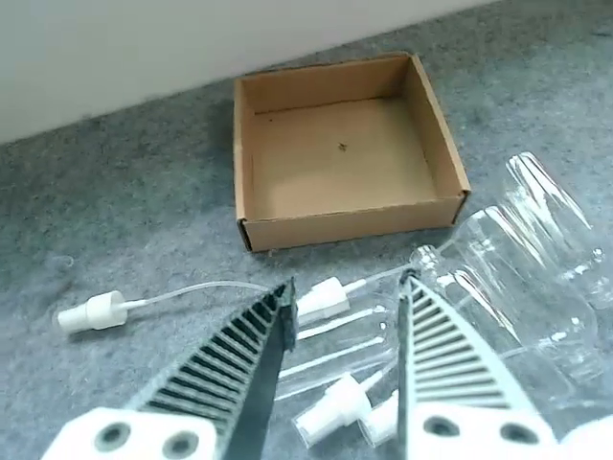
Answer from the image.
How much distance lies between the surface at 124,116 and the surface at 53,384, point to point? I need it in inches. Answer in a sentence.
=> Measured point to point, the surface at 124,116 and the surface at 53,384 are 10.3 in apart.
Say the depth of the surface at 312,260. I need it in inches. Answer in a sentence.
=> From the viewpoint of this photo, the surface at 312,260 is 12.4 in away.
Find the depth of the surface at 521,126. I need it in inches. Answer in a sentence.
=> Seen from the camera, the surface at 521,126 lies at a depth of 14.5 in.
Which is nearer to us in this shot, the surface at 18,117 or the surface at 53,384? Answer in a sentence.
=> When the surface at 18,117 and the surface at 53,384 are compared by distance to the camera, the closer is the surface at 53,384.
Which object, the surface at 134,416 or the surface at 124,116, has more distance to the camera? Answer in a sentence.
=> In terms of distance to the camera, between the surface at 134,416 and the surface at 124,116 the larger belongs to the surface at 124,116.
What's the depth of the surface at 474,256 in this frame? I need it in inches. Tell me briefly.
=> The depth of the surface at 474,256 is 12.0 in.
